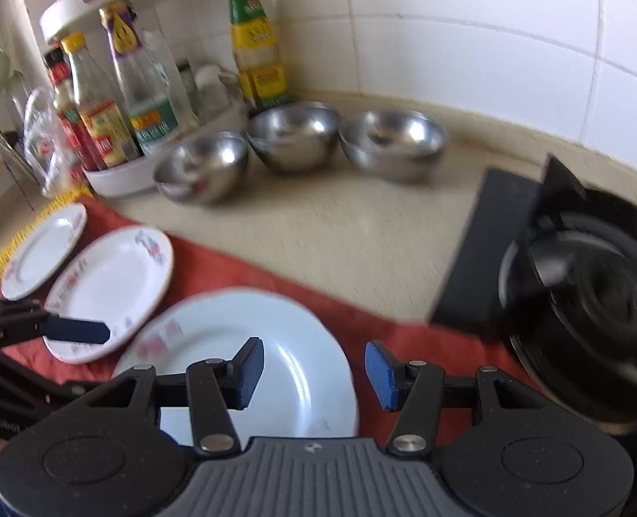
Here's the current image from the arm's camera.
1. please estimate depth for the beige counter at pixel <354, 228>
0.302 m
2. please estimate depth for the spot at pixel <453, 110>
0.380 m
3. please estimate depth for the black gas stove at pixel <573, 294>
0.159 m
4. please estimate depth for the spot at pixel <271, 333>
0.215 m
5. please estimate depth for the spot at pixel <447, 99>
0.378 m
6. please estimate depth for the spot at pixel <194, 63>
0.554 m
